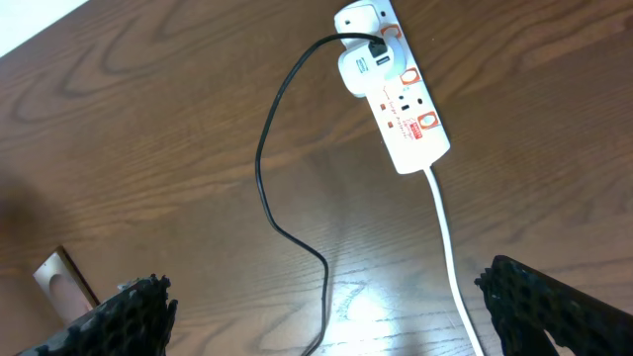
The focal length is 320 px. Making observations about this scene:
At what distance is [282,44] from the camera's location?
421 millimetres

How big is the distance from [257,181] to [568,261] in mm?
370

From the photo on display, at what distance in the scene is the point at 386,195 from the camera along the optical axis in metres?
0.398

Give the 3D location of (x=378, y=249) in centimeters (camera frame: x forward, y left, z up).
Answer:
(40.4, -8.1, -9.2)

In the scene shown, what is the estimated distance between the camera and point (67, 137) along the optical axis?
0.514 metres

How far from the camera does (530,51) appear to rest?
0.354 meters

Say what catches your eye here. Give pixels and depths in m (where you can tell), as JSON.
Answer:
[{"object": "black cable", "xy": [280, 230]}, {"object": "white cord", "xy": [448, 246]}, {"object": "socket", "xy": [402, 109], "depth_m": 0.364}]

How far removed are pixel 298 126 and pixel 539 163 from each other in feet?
0.937

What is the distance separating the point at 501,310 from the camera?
0.258ft

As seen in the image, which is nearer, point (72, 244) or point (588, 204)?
point (588, 204)

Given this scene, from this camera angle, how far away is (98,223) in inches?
19.98

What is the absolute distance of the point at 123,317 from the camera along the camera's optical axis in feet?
0.255

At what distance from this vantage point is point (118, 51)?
0.482 metres

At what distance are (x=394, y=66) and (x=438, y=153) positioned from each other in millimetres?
108

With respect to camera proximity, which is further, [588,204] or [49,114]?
[49,114]

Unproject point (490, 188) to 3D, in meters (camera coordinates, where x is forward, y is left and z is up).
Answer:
(0.370, -0.205, -0.014)

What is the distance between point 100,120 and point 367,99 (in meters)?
0.411

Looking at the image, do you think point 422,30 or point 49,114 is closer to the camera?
point 422,30
